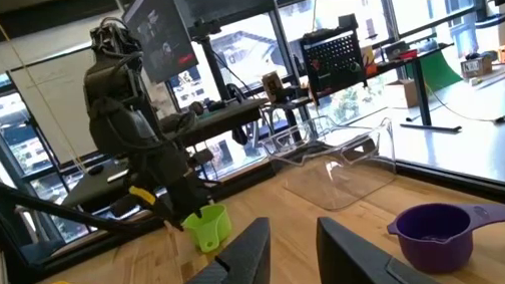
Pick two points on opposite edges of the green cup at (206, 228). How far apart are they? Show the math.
Physical size ~ 7.3 cm
Opposite edges: (192, 239), (228, 214)
Apparent size = sqrt((228 - 192)**2 + (239 - 214)**2) = 44 px
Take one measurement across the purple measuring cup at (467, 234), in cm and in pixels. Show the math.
Physical size ~ 6.0 cm
Opposite edges: (467, 205), (467, 262)
Apparent size = 262 - 205 = 57 px
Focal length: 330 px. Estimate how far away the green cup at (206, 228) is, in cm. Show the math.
Depth = focal length * physical size / apparent size = 330 * 7.3 / 44 = 54.8 cm
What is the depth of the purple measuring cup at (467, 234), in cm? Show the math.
Depth = focal length * physical size / apparent size = 330 * 6.0 / 57 = 34.7 cm
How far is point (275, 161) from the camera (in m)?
0.84
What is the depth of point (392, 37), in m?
3.95
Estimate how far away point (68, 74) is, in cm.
271.8
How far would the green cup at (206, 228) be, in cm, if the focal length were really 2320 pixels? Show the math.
Depth = focal length * physical size / apparent size = 2320 * 7.3 / 44 = 384.9 cm
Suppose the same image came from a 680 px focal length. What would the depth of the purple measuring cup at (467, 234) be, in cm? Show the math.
Depth = focal length * physical size / apparent size = 680 * 6.0 / 57 = 71.6 cm
